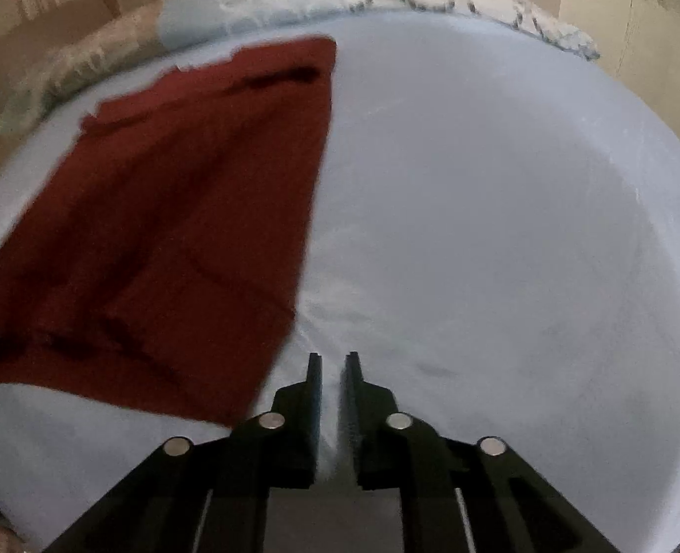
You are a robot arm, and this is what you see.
Query: I want to know how far point (221, 409) is from the camera.
Result: 4.6 inches
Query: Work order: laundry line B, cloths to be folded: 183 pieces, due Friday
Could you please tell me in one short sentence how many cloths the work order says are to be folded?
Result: The work order says 183 pieces are to be folded.
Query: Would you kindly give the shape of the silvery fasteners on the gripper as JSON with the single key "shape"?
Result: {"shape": "round"}
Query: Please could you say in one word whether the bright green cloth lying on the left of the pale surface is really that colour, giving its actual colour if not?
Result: Red
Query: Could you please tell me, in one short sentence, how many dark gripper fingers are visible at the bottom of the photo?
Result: There are two dark gripper fingers.
